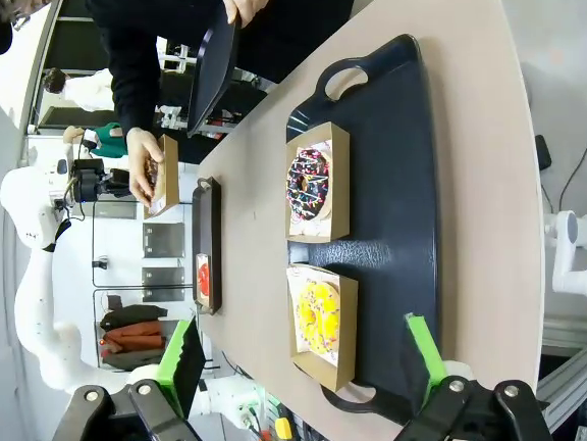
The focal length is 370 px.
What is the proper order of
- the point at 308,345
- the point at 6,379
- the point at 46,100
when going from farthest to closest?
1. the point at 46,100
2. the point at 6,379
3. the point at 308,345

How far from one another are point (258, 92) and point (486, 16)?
2.545 m

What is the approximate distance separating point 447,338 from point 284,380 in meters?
0.385

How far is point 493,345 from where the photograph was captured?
0.872 feet

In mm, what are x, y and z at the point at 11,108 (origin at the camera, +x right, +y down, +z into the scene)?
(-3254, -1300, 3263)

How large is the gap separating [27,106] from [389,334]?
474.7 centimetres

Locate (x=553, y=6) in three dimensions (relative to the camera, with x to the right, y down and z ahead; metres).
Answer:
(0.857, -0.706, 0.853)

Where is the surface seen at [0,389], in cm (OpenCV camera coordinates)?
(-286.9, 164.2, 252.4)

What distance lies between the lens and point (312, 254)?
52.8 centimetres

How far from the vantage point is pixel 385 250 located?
389 mm

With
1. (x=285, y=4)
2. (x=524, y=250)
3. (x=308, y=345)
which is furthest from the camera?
(x=285, y=4)

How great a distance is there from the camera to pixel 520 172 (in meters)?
0.252

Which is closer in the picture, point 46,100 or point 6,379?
point 6,379

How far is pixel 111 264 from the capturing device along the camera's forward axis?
3907mm

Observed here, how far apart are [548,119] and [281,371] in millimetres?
1059

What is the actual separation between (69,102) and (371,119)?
16.401 feet

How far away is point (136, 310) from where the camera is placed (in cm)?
356.1

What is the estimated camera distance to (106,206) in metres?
4.000

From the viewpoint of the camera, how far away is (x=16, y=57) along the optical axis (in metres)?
3.306

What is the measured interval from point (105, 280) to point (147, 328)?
81.9cm

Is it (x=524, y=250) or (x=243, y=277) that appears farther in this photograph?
(x=243, y=277)

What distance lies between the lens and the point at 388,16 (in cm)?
39.0
